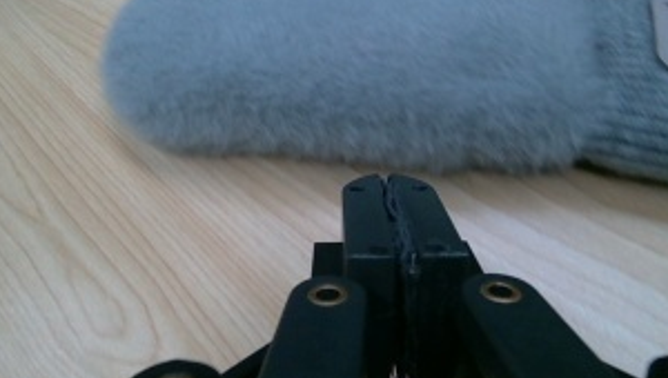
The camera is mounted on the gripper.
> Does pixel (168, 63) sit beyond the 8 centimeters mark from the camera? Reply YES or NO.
YES
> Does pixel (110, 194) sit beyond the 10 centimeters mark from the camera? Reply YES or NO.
YES
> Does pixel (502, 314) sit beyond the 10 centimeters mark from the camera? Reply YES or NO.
NO
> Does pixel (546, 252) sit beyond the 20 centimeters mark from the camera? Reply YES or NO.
NO
